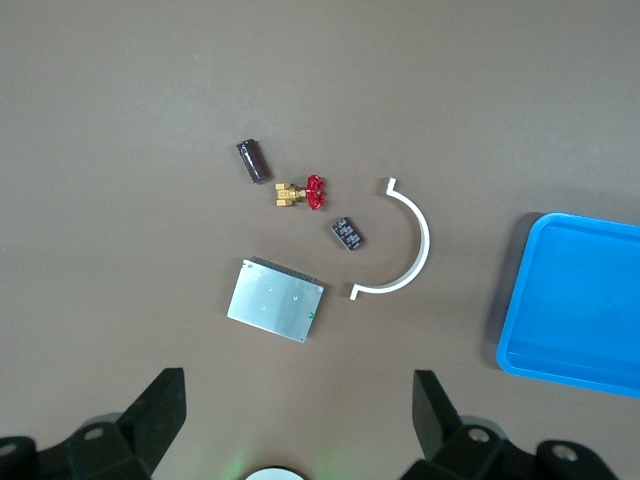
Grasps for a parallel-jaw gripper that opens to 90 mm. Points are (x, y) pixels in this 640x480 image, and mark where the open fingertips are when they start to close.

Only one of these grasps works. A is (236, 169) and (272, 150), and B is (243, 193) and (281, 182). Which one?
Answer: A

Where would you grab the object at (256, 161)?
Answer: [[241, 167], [268, 155]]

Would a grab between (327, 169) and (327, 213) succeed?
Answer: No

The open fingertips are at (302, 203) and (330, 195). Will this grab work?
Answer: Yes

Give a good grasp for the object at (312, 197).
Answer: [[301, 217], [330, 166]]

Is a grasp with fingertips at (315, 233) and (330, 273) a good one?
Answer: No

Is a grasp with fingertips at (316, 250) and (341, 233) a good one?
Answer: No

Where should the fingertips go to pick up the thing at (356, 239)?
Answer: [[334, 242], [359, 223]]

